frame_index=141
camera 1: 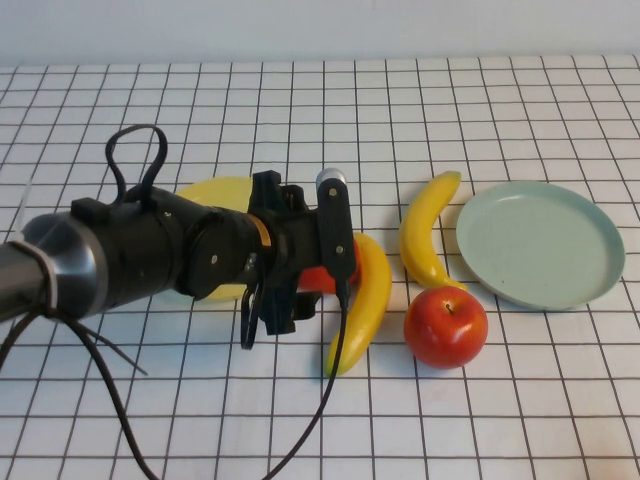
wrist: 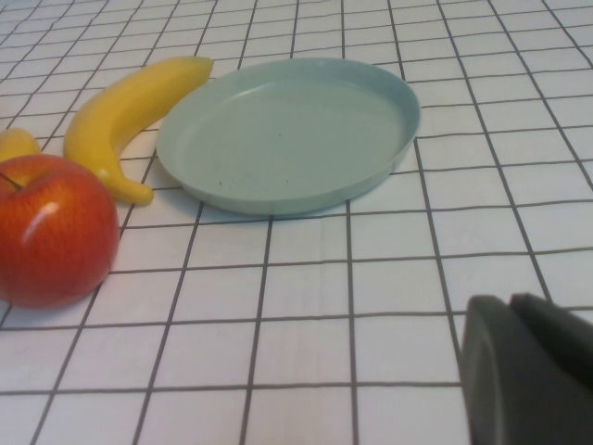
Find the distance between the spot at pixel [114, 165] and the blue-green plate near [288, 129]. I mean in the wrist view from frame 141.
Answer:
127 mm
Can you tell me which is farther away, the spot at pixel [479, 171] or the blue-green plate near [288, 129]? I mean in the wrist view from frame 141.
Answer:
the blue-green plate near [288, 129]
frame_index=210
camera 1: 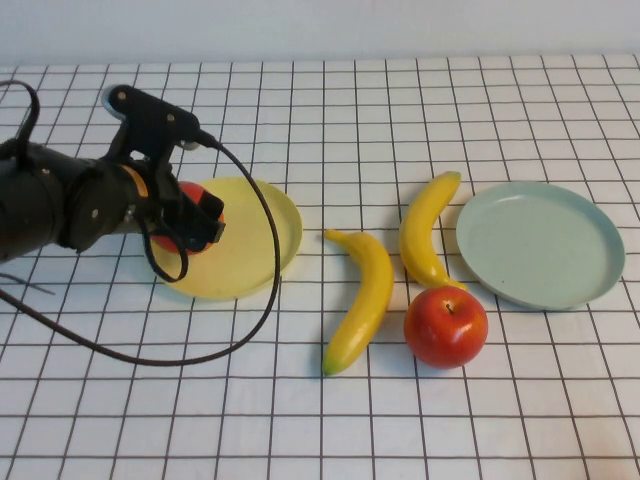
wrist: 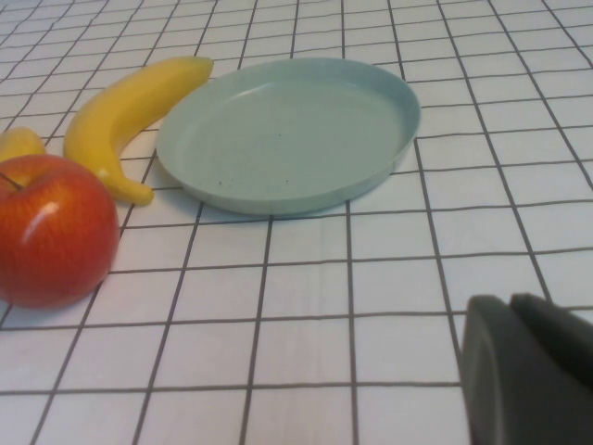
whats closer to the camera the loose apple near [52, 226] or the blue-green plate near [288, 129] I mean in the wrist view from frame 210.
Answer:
the loose apple
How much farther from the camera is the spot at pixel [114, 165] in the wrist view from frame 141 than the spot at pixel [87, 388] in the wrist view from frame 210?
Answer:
103 mm
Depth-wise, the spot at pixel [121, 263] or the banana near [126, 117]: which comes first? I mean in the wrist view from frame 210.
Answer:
the spot at pixel [121, 263]
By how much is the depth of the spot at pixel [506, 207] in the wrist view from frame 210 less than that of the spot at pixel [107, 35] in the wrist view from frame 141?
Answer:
279 mm
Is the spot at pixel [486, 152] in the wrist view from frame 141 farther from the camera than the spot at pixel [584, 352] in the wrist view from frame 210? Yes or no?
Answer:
yes
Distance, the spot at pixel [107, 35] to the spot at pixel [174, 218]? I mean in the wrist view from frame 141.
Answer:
343 mm
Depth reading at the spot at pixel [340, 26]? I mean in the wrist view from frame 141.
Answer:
550 mm
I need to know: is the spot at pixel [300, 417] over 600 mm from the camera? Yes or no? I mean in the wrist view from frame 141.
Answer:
no
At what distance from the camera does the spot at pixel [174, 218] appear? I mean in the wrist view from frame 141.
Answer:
362 mm
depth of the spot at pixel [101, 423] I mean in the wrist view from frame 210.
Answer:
258 mm
